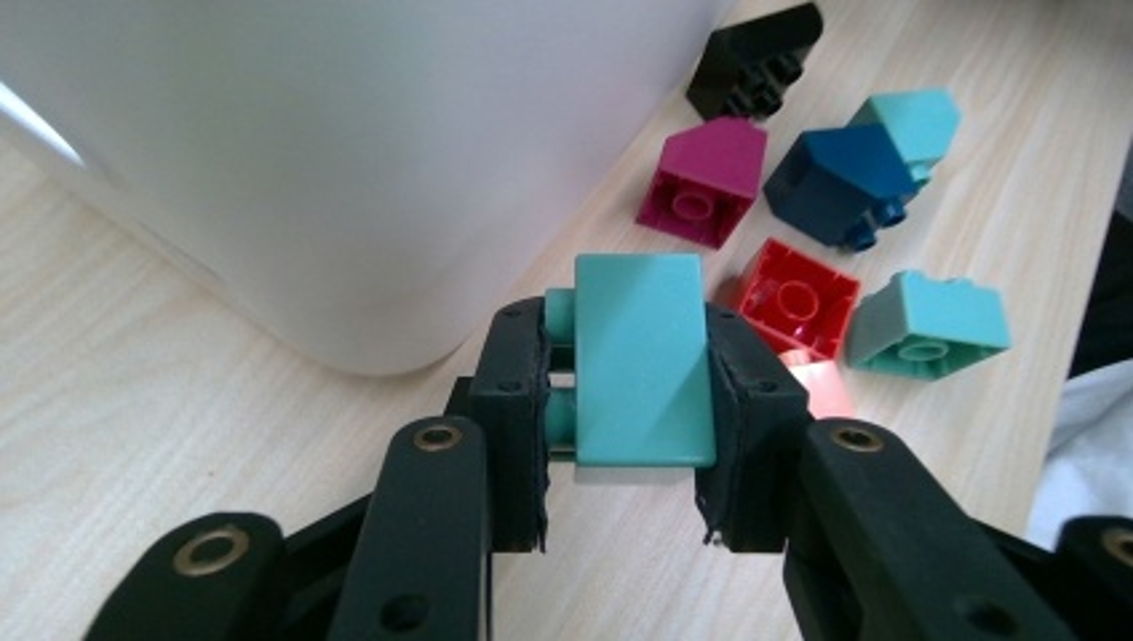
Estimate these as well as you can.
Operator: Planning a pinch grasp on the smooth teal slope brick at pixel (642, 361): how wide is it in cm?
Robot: About 2.2 centimeters across.
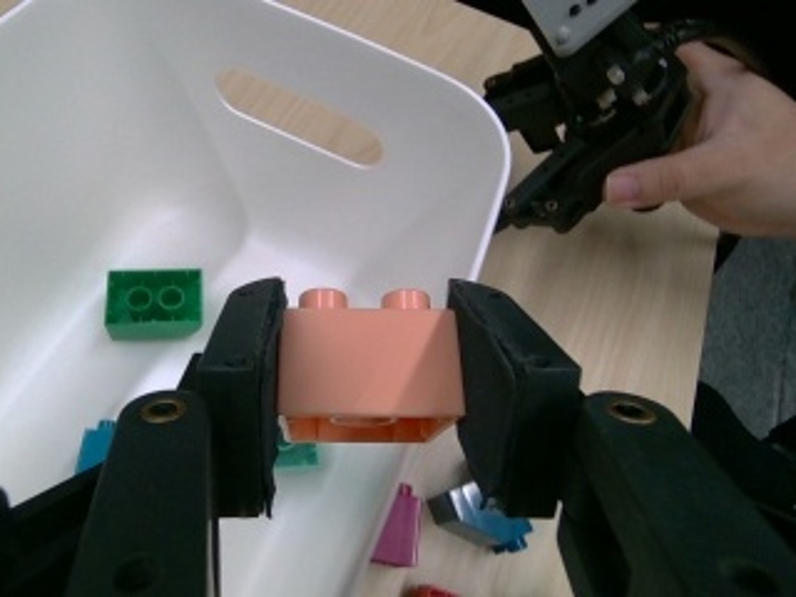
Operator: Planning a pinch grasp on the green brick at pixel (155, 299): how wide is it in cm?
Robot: About 4.6 centimeters across.
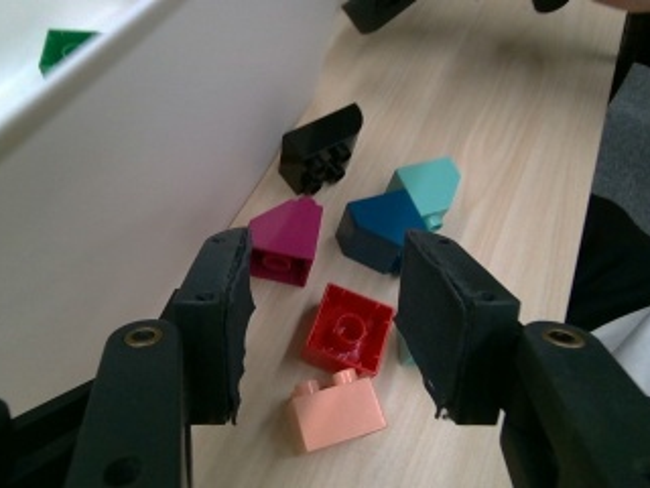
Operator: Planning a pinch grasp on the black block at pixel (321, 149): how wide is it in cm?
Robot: About 4.6 centimeters across.
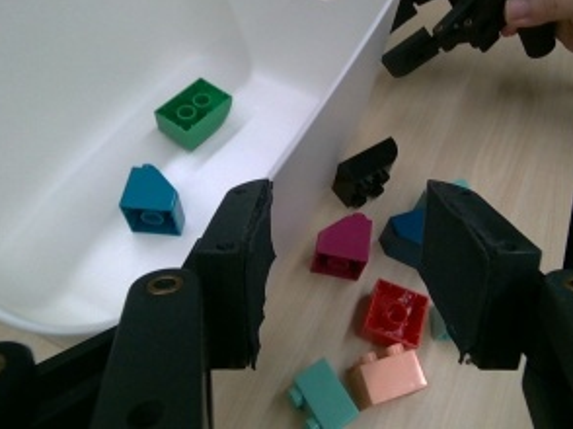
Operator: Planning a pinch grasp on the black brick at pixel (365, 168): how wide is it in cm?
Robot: About 4.6 centimeters across.
